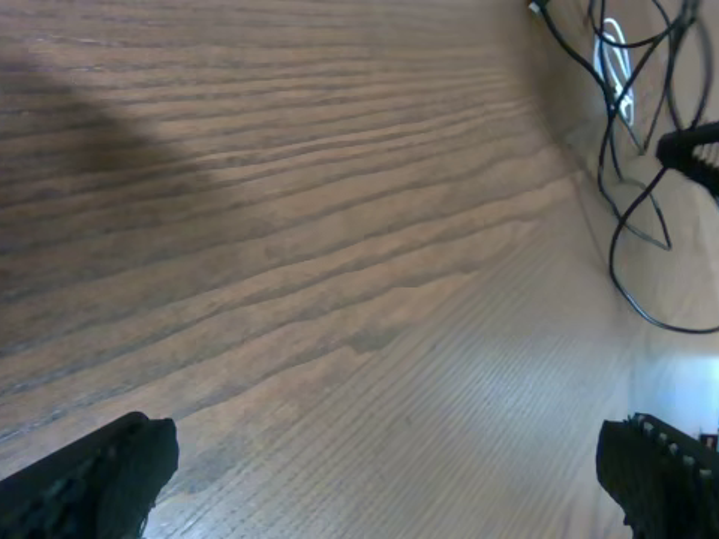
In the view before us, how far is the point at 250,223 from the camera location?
17.7cm

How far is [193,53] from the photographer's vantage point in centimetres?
17.1

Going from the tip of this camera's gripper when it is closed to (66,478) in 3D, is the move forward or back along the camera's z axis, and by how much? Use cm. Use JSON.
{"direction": "back", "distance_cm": 2.1}

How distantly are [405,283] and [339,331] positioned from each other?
0.160 ft

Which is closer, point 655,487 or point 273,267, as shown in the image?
point 655,487

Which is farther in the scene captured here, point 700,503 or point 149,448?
point 149,448

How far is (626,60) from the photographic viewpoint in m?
0.601

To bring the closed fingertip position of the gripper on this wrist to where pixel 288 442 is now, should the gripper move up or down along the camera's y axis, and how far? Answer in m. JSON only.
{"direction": "down", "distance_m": 0.027}

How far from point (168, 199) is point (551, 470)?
11.17 inches

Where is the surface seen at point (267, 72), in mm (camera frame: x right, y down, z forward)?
(-36, -77, 193)

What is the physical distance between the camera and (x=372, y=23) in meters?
0.245

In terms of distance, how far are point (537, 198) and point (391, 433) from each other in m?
0.221

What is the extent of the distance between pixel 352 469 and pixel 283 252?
89mm

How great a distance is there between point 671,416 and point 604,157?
29.9 cm

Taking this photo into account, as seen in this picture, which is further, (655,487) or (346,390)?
(346,390)

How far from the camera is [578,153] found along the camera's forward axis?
43.3 cm

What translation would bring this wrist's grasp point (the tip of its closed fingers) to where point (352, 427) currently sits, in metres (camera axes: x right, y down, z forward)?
(-0.008, 0.030, 0.100)

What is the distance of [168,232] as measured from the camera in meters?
0.156

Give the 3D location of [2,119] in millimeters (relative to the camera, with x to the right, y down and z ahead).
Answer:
(-91, -39, 130)

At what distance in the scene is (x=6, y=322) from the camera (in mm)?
124

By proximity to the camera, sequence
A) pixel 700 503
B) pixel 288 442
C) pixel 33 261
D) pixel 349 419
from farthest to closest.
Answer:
pixel 349 419, pixel 288 442, pixel 33 261, pixel 700 503

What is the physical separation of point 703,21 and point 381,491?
894 mm

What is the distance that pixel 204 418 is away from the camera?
0.155 metres

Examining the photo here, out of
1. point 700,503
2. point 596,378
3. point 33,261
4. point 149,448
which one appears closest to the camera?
point 700,503

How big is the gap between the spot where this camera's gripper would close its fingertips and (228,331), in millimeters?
86

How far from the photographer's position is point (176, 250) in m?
0.156

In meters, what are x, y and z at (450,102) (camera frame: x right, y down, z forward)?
(0.054, -0.099, 0.285)
